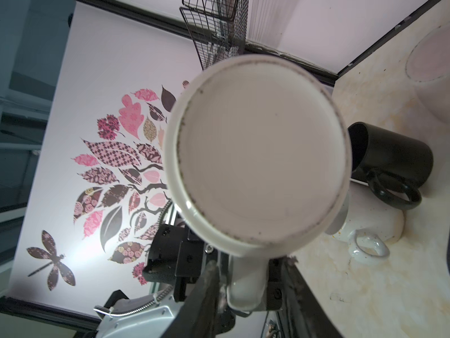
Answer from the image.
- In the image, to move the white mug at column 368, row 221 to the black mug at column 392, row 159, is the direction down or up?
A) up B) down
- A
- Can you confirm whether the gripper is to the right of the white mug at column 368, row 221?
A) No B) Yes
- A
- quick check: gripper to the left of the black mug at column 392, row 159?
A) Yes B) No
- A
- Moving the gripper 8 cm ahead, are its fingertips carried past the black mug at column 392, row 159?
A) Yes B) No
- B
